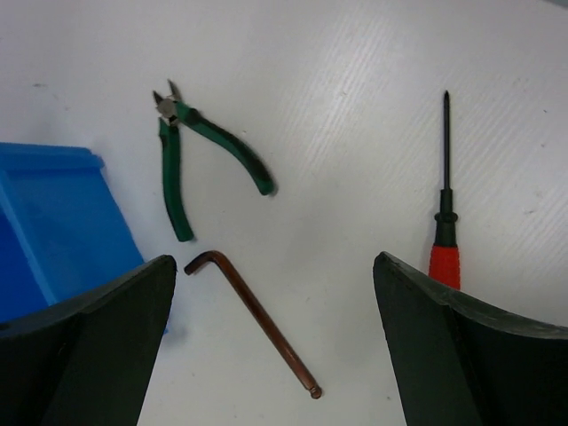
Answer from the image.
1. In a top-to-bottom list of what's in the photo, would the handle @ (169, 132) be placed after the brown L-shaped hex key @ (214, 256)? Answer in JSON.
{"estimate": "no"}
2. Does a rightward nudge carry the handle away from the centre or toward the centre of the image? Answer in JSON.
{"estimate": "toward the centre"}
